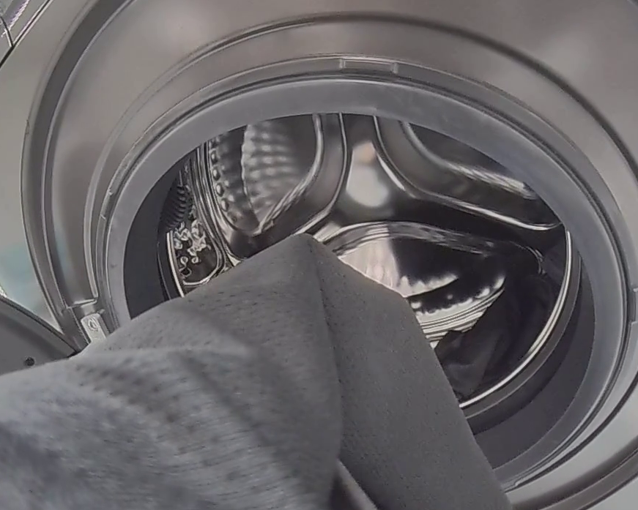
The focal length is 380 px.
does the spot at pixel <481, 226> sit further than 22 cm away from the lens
yep
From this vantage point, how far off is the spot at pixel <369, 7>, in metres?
About 0.123 m from the camera.
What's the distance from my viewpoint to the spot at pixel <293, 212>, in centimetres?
Depth: 50.1 cm.
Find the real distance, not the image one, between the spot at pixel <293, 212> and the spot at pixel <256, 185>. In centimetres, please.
That's roughly 6.3 cm.
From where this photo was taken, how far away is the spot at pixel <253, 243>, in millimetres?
About 549 mm from the camera.
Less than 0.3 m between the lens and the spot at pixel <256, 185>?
nope
